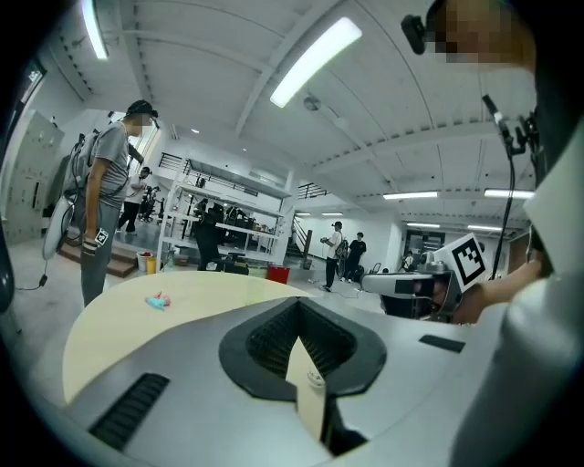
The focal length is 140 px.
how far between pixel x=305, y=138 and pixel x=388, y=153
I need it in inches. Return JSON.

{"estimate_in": 57.4}

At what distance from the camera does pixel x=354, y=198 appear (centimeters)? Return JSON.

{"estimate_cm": 420.6}

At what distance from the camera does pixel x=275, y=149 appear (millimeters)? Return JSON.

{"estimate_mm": 2682}

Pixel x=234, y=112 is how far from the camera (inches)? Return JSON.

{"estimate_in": 70.2}

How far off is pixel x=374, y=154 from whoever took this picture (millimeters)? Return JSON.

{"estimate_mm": 1904}

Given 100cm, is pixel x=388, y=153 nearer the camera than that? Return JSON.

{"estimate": false}

